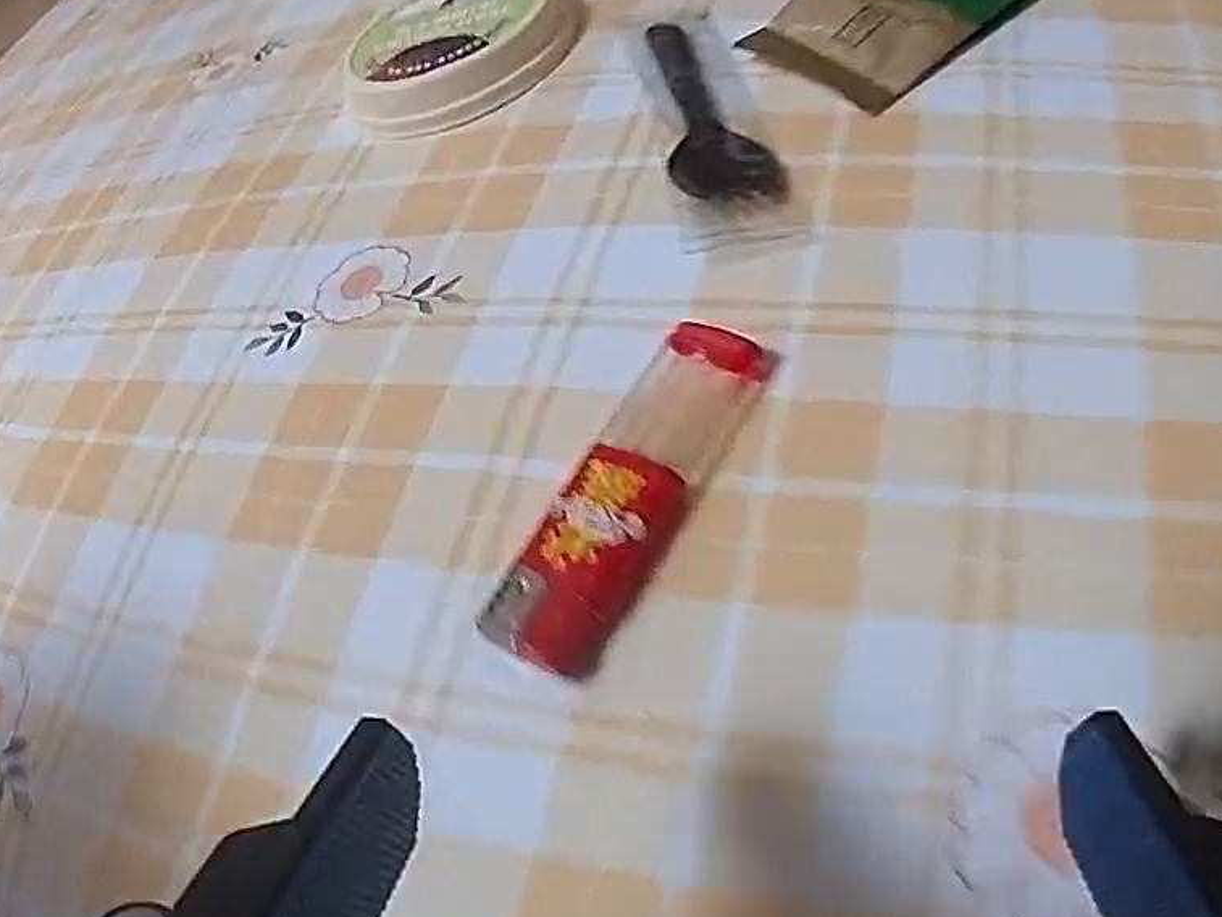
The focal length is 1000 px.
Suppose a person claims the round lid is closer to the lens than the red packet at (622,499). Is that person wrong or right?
wrong
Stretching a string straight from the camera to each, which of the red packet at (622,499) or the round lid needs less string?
the red packet
